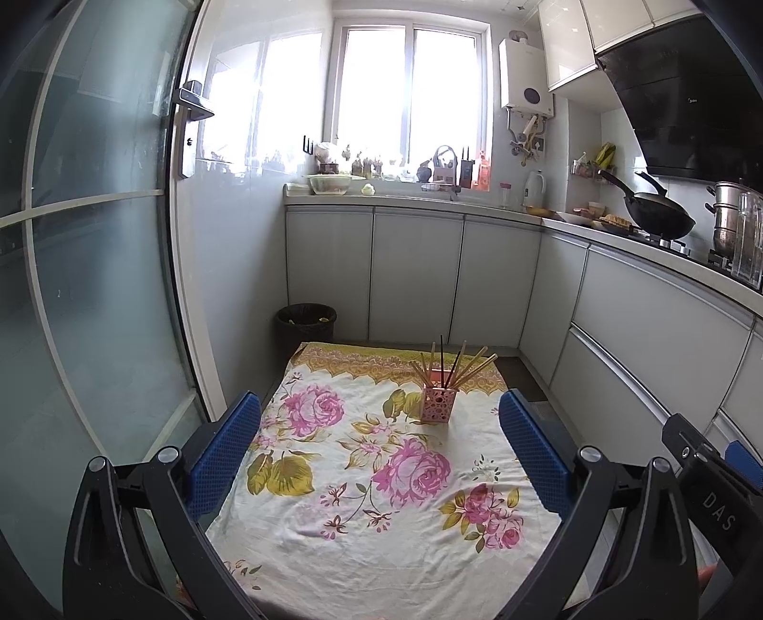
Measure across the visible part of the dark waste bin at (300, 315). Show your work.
Real size ≈ 28.3 cm
Edge pixels: (276, 338), (335, 312)
Size in the image = √((335 - 276)² + (338 - 312)²) = 64 px
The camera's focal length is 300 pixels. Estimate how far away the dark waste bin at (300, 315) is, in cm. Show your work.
Distance = focal length × real size / size in the image = 300 × 28.3 / 64 = 132.7 cm
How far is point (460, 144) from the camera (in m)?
1.681
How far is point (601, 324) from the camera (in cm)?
80.5
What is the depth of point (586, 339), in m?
0.892
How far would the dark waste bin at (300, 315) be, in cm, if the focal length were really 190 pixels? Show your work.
Distance = focal length × real size / size in the image = 190 × 28.3 / 64 = 84.0 cm
